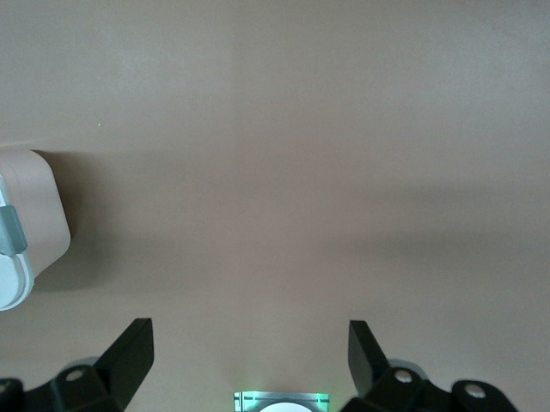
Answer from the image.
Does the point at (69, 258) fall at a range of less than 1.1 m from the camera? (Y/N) Y
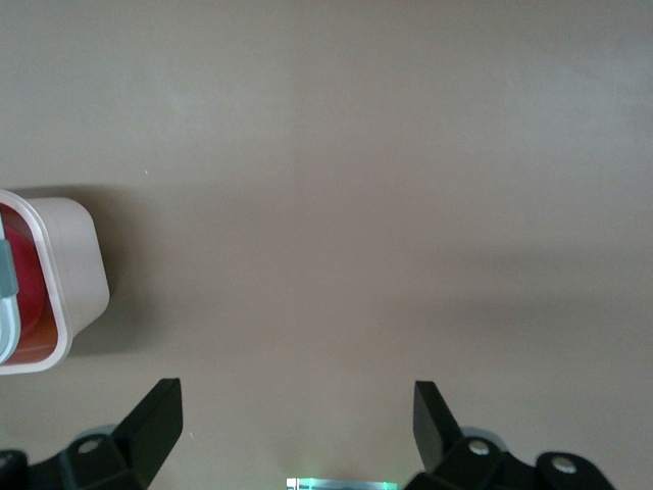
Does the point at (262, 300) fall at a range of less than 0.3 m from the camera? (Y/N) N
